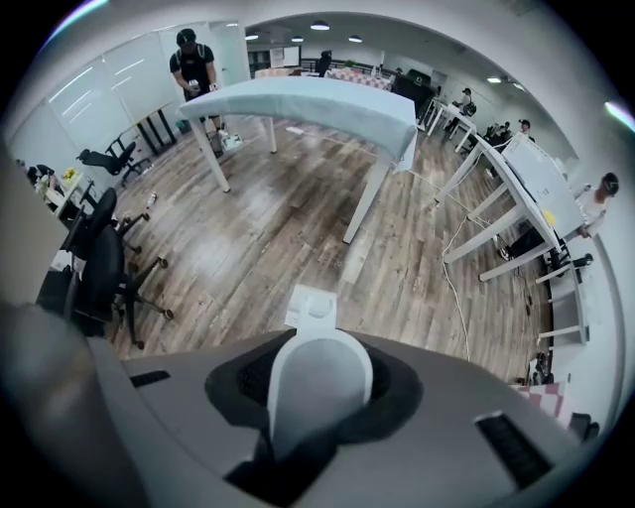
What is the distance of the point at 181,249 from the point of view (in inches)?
34.62

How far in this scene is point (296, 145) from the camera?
4.762ft

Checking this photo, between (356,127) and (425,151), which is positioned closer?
(356,127)

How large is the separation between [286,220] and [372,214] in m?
0.652

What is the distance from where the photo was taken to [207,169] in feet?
4.085

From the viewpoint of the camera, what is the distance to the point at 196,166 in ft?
4.184

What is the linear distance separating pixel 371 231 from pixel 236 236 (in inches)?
37.19

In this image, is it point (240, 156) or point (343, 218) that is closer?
point (343, 218)

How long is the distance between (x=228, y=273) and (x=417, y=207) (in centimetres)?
159.1

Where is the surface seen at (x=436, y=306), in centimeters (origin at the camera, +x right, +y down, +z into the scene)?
(81.1, 33.0, 83.8)

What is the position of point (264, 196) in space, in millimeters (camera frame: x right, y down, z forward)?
(-415, -480, 1105)

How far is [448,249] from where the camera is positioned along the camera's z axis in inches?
40.47

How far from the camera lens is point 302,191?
1.145 m

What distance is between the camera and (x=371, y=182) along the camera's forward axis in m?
0.532

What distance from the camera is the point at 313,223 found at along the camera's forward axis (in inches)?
40.34

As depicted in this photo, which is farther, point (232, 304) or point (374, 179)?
point (232, 304)

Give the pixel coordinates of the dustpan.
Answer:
(316, 402)

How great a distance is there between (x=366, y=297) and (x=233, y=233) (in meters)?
0.964
